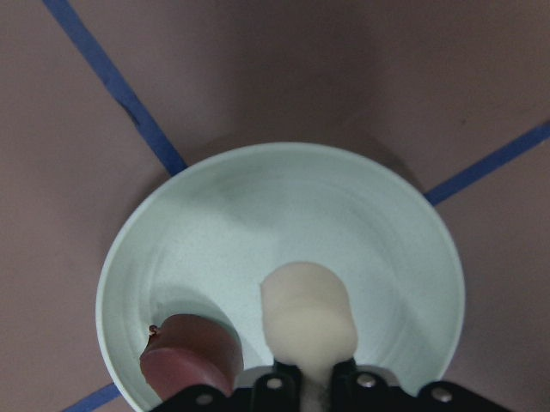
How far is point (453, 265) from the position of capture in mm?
212

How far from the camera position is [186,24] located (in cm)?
19.0

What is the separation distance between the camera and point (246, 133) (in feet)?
0.681

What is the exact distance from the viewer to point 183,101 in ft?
0.658

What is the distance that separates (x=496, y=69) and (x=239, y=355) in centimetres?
21.1

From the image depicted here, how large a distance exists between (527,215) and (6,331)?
1.034ft

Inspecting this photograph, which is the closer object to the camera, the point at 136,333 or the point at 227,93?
the point at 227,93

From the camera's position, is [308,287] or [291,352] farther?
[308,287]

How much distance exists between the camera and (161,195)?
0.190 m

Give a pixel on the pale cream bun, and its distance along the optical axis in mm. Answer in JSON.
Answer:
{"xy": [308, 317], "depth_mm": 141}

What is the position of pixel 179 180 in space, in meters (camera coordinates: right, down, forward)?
(-0.047, -0.012, 0.188)

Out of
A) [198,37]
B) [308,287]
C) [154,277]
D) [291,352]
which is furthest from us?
[154,277]

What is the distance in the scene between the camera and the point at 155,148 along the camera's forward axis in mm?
207

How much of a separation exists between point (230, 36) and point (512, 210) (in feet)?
0.606

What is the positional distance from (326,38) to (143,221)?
12.8 cm

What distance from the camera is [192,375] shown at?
20.4cm

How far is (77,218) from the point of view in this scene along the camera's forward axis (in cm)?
21.6

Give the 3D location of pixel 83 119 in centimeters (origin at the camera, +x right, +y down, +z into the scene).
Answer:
(-9.8, -4.3, 20.0)

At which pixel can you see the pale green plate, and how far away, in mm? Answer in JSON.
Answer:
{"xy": [300, 214], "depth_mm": 219}
